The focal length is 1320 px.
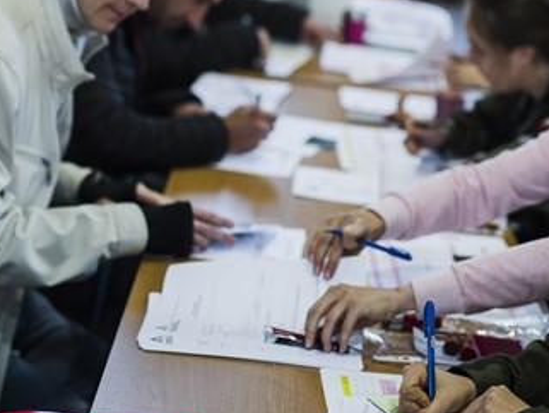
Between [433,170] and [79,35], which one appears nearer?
[79,35]

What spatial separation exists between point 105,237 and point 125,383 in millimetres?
563

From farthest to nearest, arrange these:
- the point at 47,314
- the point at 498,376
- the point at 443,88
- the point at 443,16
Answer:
the point at 443,16 → the point at 443,88 → the point at 47,314 → the point at 498,376

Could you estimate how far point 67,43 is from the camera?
2.60m

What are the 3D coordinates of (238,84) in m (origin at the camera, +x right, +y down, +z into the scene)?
(-0.11, -0.39, 4.18)

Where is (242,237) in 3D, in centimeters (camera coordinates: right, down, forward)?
(-6, 6, 266)

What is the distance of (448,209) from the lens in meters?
2.71

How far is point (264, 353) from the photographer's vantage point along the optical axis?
2.07 meters

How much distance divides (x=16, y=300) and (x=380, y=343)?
0.82 metres

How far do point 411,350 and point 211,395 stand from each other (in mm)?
390

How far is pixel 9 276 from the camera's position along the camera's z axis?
2.40 metres

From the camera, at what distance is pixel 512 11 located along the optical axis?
3.42m

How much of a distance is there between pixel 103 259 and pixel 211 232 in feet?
0.69

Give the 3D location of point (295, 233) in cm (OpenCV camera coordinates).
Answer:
(4, 6, 271)

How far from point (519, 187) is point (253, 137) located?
819mm

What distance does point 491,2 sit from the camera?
346 centimetres

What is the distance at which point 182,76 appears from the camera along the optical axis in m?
4.27

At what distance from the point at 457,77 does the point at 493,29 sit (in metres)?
0.92

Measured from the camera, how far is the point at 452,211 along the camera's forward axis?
8.91 feet

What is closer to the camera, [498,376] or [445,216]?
[498,376]

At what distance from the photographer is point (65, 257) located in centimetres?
246

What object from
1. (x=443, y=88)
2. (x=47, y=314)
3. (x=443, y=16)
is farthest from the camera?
(x=443, y=16)
